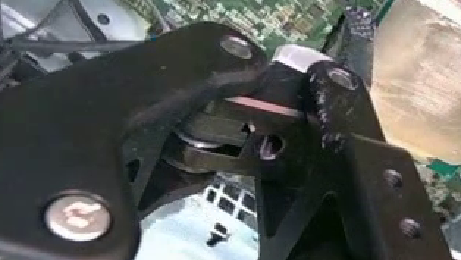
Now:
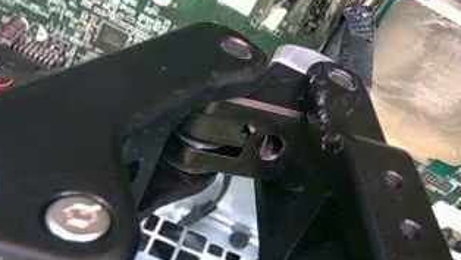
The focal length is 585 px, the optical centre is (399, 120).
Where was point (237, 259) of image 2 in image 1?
hidden
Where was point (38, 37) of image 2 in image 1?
out of view
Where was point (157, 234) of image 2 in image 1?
hidden
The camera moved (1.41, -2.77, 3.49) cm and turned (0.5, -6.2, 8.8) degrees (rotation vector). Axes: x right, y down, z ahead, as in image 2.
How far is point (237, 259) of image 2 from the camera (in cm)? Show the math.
In image 1: hidden, so can't triangulate
Depth by eye ~ 30.9 cm
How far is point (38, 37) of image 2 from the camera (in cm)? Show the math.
In image 1: out of view, so can't triangulate
Depth by eye ~ 23.4 cm
